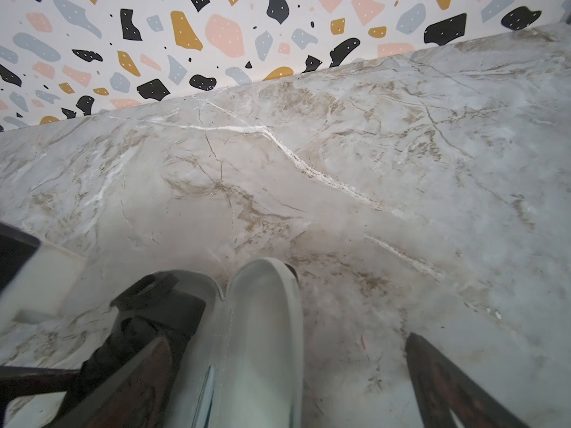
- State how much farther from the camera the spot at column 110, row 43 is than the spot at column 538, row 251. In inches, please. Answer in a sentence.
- I'd say 8.1 in.
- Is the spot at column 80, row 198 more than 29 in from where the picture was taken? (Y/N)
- N
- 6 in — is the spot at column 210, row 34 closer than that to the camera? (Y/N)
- N
